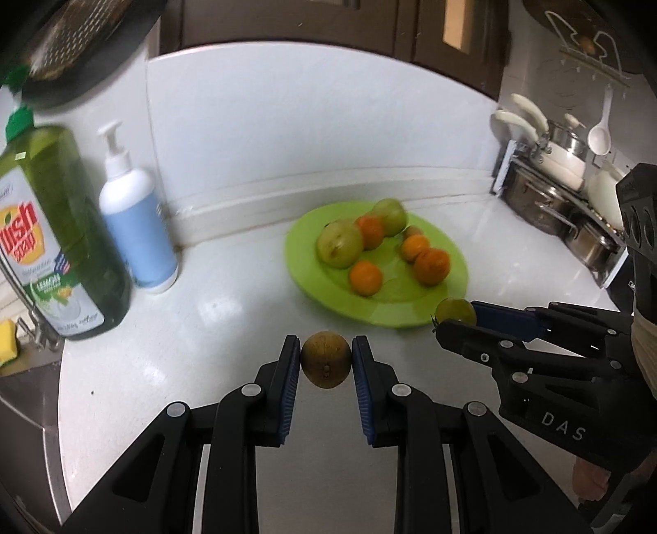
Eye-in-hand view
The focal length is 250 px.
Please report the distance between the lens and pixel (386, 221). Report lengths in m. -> Depth: 0.308 m.
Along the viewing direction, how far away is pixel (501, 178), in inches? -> 19.8 in or so.
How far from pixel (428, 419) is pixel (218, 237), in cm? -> Around 32.5 cm.
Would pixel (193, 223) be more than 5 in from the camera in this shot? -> yep
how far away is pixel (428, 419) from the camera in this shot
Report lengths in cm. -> The depth is 6.3 cm.
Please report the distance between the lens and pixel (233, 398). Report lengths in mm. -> 74 mm.
